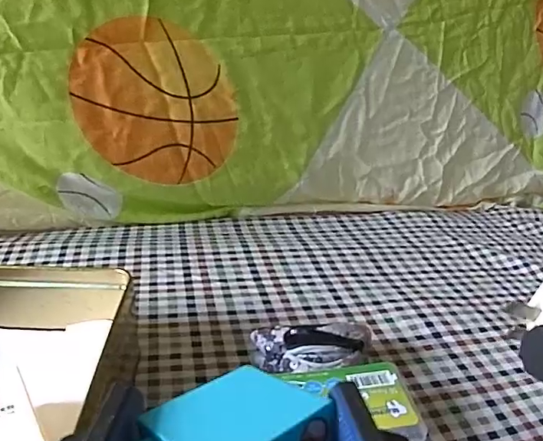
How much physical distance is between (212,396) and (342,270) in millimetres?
297

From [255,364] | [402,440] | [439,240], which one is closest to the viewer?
[402,440]

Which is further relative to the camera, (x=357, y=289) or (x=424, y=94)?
(x=424, y=94)

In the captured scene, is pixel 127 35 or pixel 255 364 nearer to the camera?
pixel 255 364

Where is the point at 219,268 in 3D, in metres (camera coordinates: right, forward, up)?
(-0.043, 0.385, -0.039)

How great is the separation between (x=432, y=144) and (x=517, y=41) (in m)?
0.19

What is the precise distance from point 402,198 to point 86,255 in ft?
1.14

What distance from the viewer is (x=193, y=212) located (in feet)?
1.52

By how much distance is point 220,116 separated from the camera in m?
0.42

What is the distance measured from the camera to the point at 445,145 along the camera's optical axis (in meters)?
0.52

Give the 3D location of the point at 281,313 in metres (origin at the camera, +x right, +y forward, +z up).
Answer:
(0.007, 0.325, -0.065)

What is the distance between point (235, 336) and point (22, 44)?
30.0cm

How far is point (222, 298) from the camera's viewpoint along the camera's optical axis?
33.8cm

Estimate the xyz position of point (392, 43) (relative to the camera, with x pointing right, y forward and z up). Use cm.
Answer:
(12.7, 45.6, 18.6)

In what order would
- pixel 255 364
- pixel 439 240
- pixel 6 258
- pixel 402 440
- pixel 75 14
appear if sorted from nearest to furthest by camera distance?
1. pixel 402 440
2. pixel 255 364
3. pixel 75 14
4. pixel 6 258
5. pixel 439 240

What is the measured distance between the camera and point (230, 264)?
1.290ft

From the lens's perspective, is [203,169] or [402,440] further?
[203,169]

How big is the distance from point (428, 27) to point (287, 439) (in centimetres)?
48.0

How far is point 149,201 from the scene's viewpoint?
1.457 ft

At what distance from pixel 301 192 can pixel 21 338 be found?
1.023 feet

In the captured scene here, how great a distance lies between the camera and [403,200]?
52.8cm

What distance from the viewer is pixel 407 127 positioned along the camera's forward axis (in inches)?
19.45

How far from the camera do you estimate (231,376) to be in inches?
4.58
